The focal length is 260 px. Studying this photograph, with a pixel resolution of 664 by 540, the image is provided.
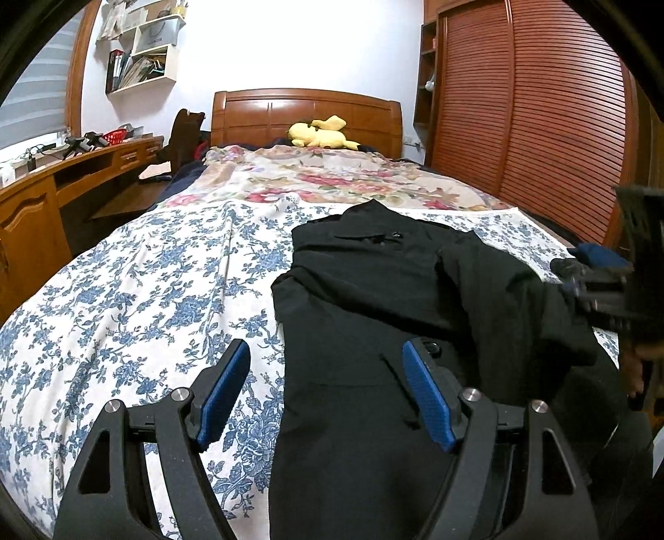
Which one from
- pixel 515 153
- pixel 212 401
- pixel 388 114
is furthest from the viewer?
pixel 388 114

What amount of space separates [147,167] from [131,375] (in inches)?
62.95

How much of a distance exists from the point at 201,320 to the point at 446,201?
0.888 meters

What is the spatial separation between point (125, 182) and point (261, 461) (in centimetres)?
156.7

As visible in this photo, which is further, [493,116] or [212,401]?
[493,116]

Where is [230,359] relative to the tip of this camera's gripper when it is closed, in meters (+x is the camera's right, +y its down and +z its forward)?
(-0.038, -0.004, -0.037)

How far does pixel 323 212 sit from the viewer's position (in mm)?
620

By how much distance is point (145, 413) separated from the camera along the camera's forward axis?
0.207 ft

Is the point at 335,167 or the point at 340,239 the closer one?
the point at 340,239

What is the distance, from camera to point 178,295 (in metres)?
0.306

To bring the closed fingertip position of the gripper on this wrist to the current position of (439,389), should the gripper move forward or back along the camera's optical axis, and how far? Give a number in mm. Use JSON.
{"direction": "back", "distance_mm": 53}

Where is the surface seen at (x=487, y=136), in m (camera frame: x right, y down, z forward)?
(0.830, -0.749, 0.968)

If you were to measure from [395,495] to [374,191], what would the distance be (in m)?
0.890

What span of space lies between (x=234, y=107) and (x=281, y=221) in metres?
1.415

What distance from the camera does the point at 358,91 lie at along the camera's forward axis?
1.485 m

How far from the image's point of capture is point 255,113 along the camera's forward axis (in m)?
1.403

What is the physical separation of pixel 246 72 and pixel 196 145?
692 millimetres

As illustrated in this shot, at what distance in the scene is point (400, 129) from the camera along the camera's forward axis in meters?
1.652

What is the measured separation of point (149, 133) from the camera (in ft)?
4.285

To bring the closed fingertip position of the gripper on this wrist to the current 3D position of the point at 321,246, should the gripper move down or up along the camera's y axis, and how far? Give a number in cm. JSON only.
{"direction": "up", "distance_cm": 9.1}

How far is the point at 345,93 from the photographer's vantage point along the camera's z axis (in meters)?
1.456

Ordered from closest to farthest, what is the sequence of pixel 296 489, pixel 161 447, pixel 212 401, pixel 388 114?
pixel 161 447, pixel 212 401, pixel 296 489, pixel 388 114

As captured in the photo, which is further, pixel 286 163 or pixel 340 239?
pixel 286 163

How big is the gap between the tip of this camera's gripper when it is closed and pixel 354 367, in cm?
9.8

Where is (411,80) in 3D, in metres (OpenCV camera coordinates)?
(0.667, -1.574, 1.460)

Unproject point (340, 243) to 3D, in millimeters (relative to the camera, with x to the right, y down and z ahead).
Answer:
(23, -64, 419)

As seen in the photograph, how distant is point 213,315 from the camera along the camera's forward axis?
0.256 metres
